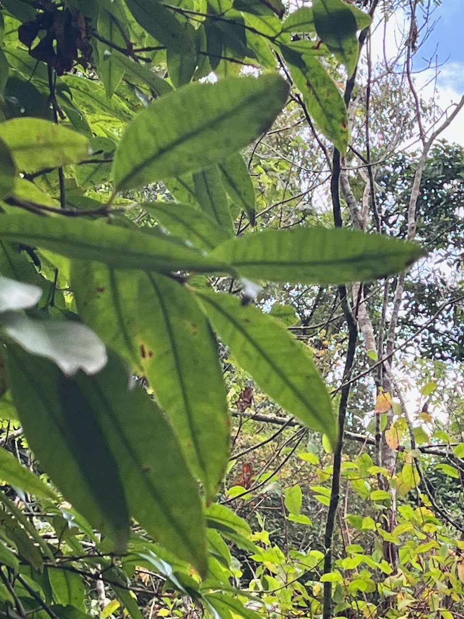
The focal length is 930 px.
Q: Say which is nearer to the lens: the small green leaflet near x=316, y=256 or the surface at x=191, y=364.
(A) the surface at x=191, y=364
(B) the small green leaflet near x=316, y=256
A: B
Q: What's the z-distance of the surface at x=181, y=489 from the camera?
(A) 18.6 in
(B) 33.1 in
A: A
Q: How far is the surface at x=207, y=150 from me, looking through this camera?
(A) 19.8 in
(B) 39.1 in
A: A
